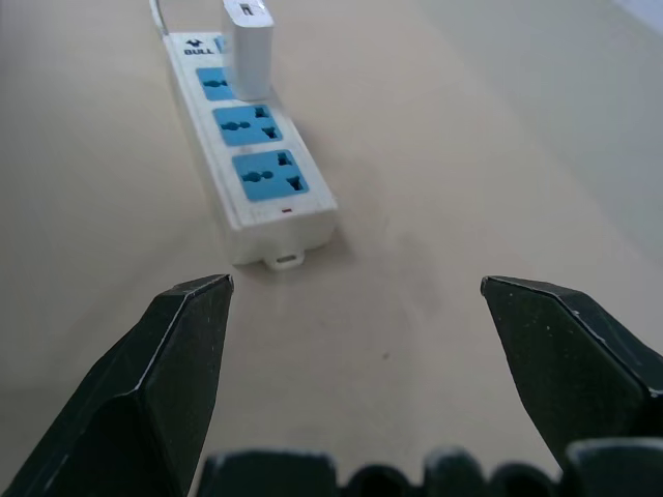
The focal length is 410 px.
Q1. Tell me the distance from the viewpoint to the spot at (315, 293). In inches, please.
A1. 8.9 in.

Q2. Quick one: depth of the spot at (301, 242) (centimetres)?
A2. 22.4 cm.

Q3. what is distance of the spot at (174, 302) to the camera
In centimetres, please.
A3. 7.4 cm.

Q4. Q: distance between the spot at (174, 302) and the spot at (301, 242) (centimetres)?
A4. 15.1 cm.

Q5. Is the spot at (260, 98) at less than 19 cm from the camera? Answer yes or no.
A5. No.

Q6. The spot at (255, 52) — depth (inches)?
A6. 9.1 in.

